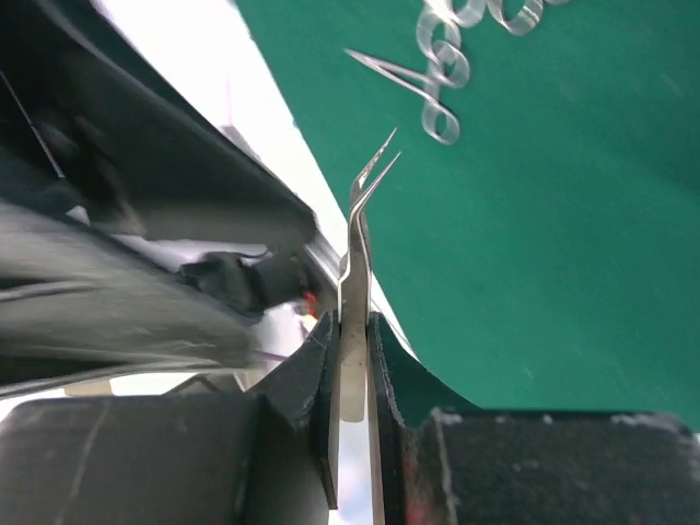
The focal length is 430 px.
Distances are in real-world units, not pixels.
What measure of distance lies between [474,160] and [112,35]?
0.668 feet

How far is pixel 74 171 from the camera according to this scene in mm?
119

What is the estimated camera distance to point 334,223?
1.492 feet

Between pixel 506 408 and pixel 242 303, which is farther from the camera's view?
pixel 242 303

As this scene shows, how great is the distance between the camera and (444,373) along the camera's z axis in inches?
14.07

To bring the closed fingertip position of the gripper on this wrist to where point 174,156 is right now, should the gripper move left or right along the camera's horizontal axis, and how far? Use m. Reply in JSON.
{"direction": "left", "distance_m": 0.045}

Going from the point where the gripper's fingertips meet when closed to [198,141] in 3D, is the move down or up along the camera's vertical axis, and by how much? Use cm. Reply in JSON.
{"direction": "up", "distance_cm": 4.9}

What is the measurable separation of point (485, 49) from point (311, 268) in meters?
0.336

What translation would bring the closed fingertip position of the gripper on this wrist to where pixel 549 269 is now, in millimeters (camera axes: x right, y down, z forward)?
(108, -18, 90)

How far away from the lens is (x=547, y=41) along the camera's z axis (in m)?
0.200

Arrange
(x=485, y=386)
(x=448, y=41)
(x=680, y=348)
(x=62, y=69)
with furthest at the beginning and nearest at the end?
(x=485, y=386) > (x=448, y=41) > (x=680, y=348) > (x=62, y=69)

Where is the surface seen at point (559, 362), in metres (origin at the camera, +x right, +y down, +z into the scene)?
(0.118, 0.055, 0.252)

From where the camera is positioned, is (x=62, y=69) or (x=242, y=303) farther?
(x=242, y=303)

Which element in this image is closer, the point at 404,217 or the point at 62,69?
the point at 62,69

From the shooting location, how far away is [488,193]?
26.0 centimetres

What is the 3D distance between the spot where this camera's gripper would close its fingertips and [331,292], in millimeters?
360

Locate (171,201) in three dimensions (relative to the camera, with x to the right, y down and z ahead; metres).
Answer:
(-0.051, -0.018, 0.117)

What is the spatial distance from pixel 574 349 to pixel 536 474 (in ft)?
0.783

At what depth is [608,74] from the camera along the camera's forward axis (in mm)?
182

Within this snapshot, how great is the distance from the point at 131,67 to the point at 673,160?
0.195m

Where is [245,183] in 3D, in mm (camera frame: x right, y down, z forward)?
(-29, -22, 109)

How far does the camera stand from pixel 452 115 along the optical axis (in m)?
0.265

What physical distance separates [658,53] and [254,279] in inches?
16.36

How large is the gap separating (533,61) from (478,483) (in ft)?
0.750

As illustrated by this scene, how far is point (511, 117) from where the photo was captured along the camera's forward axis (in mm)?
230

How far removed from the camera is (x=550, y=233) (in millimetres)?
231

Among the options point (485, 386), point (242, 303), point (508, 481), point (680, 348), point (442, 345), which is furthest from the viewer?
point (242, 303)
